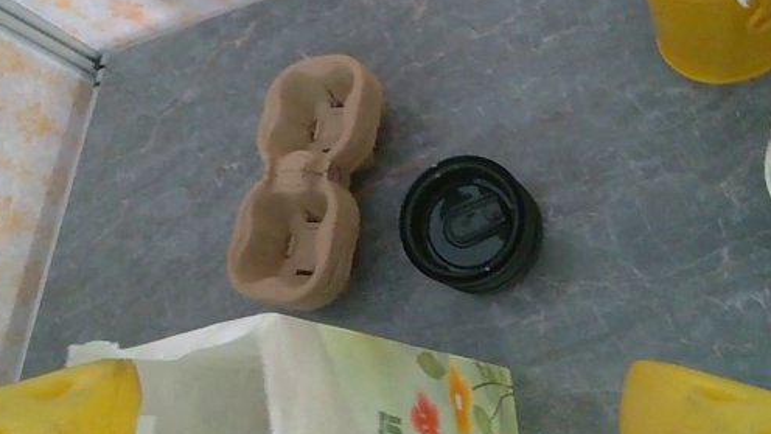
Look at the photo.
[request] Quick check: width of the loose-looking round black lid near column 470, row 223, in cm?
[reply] Somewhere near 10.0 centimetres.
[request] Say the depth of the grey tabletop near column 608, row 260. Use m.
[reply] 0.416 metres, roughly.
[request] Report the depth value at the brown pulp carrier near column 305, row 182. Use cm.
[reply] Its depth is about 49.3 centimetres.
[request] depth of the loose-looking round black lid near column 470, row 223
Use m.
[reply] About 0.425 metres from the camera.
